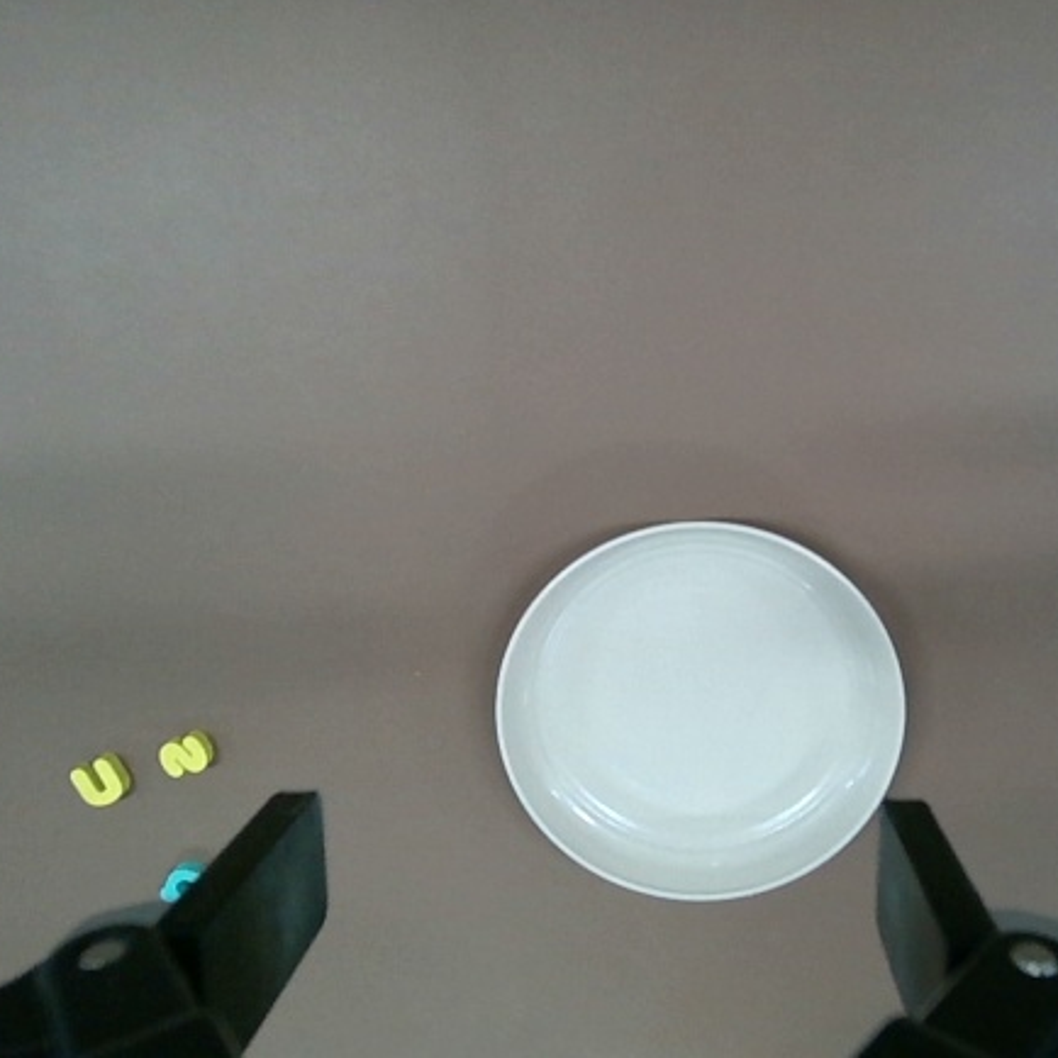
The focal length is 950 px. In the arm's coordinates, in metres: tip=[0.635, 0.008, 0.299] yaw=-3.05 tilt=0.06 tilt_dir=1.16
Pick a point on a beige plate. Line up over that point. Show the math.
Beige plate: pixel (700, 705)
Spot straight below the gripper: (660, 497)
Gap right in the image ≈ 0.019 m
Gap up in the image ≈ -0.108 m
Image right, in the arm's axes = (cos(yaw), sin(yaw)) = (cos(-3.05), sin(-3.05)) = (-0.996, -0.091)
Image up, in the arm's axes = (-sin(yaw), cos(yaw)) = (0.091, -0.996)
Move = gap right × image right + gap up × image up = 0.019 × (-0.996, -0.091) + (-0.108) × (0.091, -0.996) = (-0.029, 0.106) m
Target = tip + move = (0.635, 0.008) + (-0.029, 0.106) = (0.606, 0.114) m
Length of the move = √((-0.029)² + 0.106²) = 0.110 m
Lined up to begin with (within 0.02 m)? 0.110 ≥ 0.02, so no
